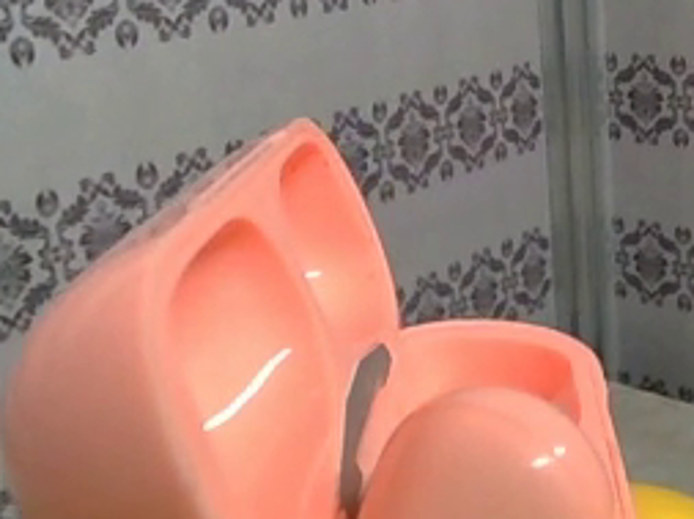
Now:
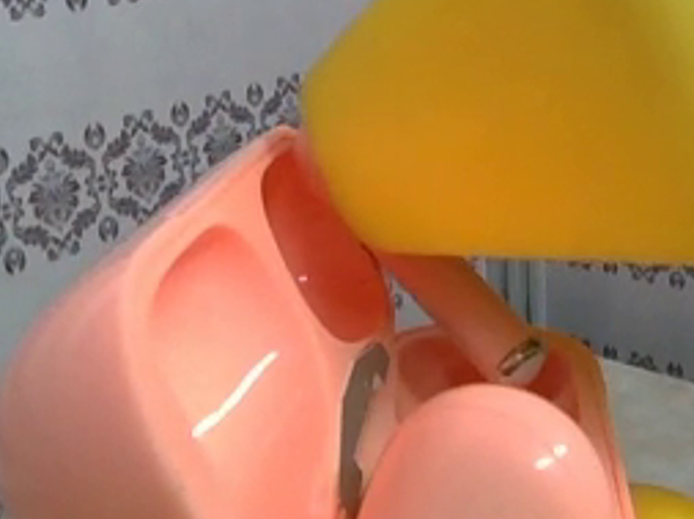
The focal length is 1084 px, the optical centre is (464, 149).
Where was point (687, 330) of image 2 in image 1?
out of view
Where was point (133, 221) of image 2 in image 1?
hidden
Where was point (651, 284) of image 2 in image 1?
out of view
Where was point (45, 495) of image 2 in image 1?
on the gripper
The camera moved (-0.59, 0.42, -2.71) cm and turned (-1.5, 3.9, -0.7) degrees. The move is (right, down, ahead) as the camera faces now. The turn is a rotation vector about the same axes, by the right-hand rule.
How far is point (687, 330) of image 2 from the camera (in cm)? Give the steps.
In image 1: out of view, so can't triangulate
Depth by eye ≈ 85.4 cm
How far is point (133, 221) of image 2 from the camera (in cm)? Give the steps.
In image 1: hidden, so can't triangulate
Depth by eye ≈ 63.7 cm
